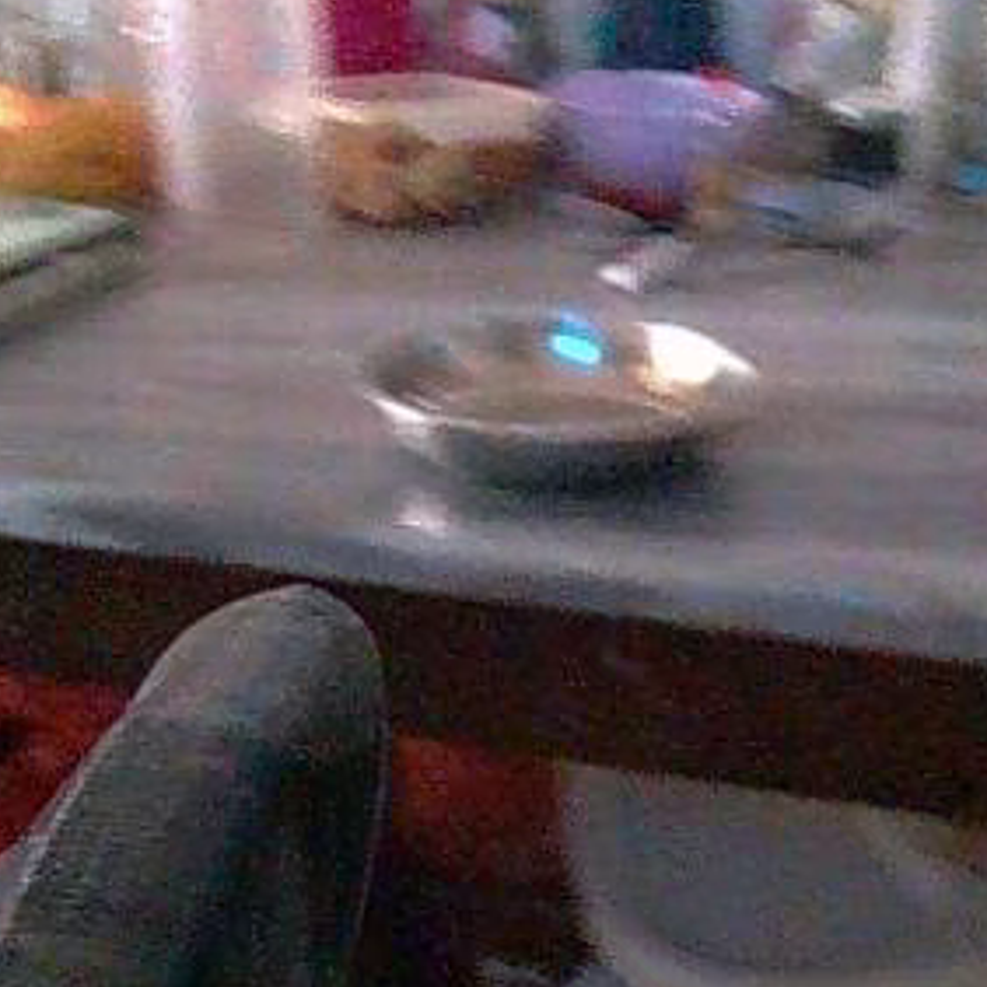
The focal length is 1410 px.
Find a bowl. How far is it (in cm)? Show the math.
Pixel: (642, 131)
Edges: (561, 145), (740, 145)
Apparent span = 740 - 561 = 179 px
Physical span: about 10.3 cm
Depth = focal length * physical span / apparent span = 1410 * 10.3 / 179 = 81.1 cm
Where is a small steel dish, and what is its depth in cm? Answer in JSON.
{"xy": [558, 393], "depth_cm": 50.3}
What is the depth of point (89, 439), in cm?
46.6
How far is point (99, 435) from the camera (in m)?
0.469
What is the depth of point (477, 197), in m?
0.783
